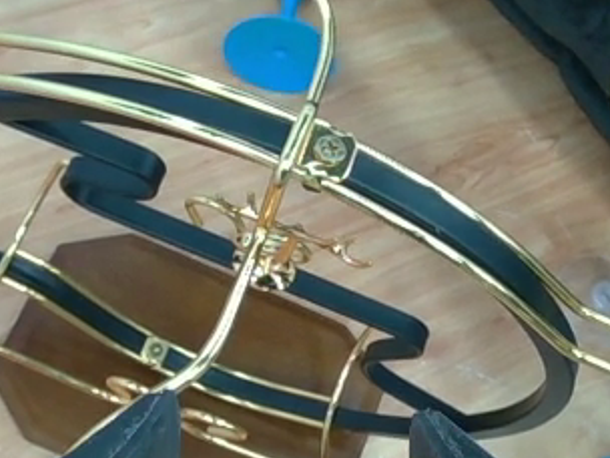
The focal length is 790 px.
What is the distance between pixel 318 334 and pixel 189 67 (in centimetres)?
21.3

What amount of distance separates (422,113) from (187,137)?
1.302 ft

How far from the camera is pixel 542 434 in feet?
1.618

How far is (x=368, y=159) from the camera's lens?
0.209m

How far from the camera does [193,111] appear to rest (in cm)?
20.4

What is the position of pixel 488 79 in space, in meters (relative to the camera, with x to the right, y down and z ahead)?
(0.138, -0.111, 0.607)

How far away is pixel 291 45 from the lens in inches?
22.16

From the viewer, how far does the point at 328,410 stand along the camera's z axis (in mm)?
425

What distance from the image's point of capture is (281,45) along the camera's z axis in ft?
1.846

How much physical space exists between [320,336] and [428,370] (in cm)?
7.7

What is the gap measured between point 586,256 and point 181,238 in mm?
368

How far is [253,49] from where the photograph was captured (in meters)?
0.562

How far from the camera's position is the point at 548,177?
0.580 metres

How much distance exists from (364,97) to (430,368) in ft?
0.665

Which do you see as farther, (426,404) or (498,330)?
(498,330)

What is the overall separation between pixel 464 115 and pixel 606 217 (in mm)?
127

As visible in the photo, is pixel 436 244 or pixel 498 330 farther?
pixel 498 330

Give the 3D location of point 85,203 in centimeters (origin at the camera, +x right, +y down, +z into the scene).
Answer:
(-7.7, -0.8, 27.8)

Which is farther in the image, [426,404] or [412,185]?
[426,404]

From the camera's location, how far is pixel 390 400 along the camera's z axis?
1.579 feet

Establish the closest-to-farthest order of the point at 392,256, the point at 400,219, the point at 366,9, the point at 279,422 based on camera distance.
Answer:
the point at 400,219 → the point at 279,422 → the point at 392,256 → the point at 366,9

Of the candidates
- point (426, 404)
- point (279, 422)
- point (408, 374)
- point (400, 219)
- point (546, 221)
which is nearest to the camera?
point (400, 219)

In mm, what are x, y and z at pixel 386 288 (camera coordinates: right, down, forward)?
(53, 40, 516)
